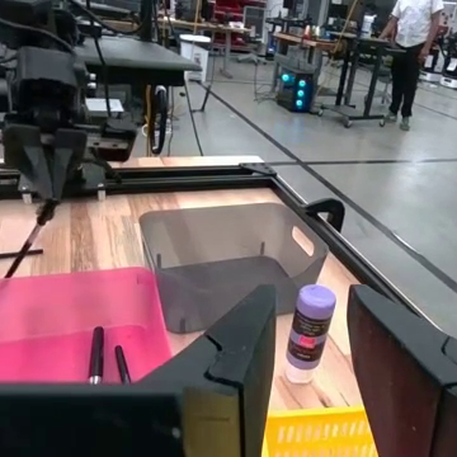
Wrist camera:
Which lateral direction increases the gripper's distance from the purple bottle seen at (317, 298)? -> left
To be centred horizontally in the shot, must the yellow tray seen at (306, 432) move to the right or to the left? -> left
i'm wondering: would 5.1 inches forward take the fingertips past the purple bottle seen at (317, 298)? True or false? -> false
